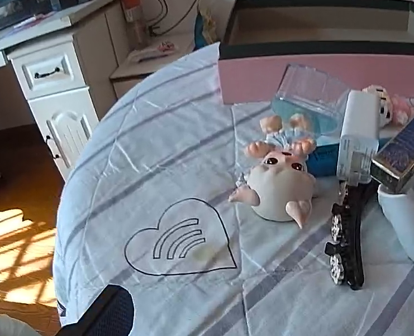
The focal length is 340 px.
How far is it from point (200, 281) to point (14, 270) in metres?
1.301

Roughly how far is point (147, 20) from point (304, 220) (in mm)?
1492

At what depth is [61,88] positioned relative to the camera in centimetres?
113.0

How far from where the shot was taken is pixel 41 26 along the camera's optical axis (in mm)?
997

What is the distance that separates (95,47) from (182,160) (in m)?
1.053

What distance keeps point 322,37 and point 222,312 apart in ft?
1.390

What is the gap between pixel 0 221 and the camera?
4.647ft

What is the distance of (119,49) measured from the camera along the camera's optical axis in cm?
132.8

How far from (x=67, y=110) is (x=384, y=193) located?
1.219 meters

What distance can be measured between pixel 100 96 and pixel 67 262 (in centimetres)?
108.0

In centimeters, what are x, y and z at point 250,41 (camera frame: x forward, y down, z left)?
(45.5, -17.8, -5.6)

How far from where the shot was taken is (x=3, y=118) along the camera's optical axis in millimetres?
1965

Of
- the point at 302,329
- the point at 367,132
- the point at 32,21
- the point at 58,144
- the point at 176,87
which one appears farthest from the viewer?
the point at 58,144

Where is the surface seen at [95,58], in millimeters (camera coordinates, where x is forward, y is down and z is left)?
(1156, -392, 414)

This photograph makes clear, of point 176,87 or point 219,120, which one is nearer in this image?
point 219,120

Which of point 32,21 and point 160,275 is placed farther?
point 32,21

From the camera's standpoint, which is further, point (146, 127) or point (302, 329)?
point (146, 127)

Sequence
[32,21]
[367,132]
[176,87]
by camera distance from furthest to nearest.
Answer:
[32,21] → [176,87] → [367,132]

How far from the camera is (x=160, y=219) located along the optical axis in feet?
0.724

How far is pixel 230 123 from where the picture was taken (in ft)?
0.987

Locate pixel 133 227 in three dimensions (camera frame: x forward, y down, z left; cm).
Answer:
(21.9, 3.8, 4.8)

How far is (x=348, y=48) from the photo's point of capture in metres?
0.283

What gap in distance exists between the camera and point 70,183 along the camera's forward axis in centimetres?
27.6
